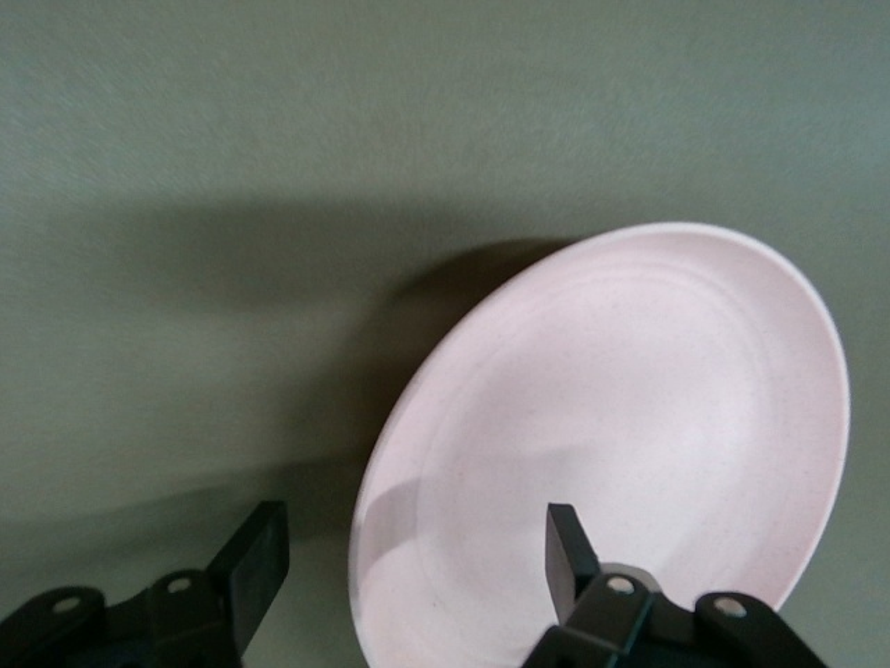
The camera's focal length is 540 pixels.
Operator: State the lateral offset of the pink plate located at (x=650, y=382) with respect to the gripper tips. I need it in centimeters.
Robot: Right 8.9 centimeters
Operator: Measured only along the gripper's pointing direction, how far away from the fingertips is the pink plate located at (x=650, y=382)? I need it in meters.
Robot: 0.050 meters
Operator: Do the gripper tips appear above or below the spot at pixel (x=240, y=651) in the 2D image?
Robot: Above
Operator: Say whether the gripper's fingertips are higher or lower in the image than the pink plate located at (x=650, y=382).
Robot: Lower
